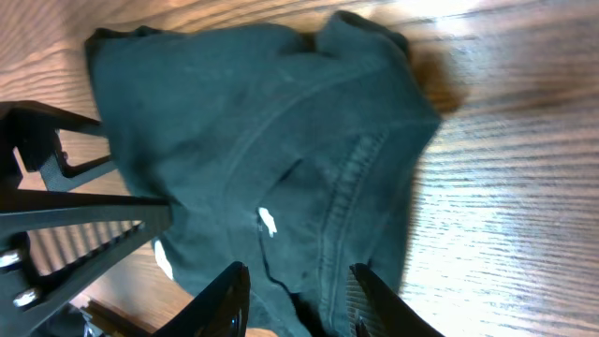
Need depth of the surface at <561, 155> from the camera.
Answer: 0.106 m
Kindly provide the distance between the surface at <362, 257> and the surface at <486, 153>.
Answer: 0.067 m
Let me know the depth of the surface at <129, 54>.
Answer: 0.148 m
What's the range from the camera to the surface at <538, 196>?
Answer: 0.114 m
From the camera, how far is the surface at <531, 252>?
Answer: 0.124 m
For the surface at <362, 257> and the surface at <486, 153>, whose distance to the camera is larger?
Answer: the surface at <362, 257>
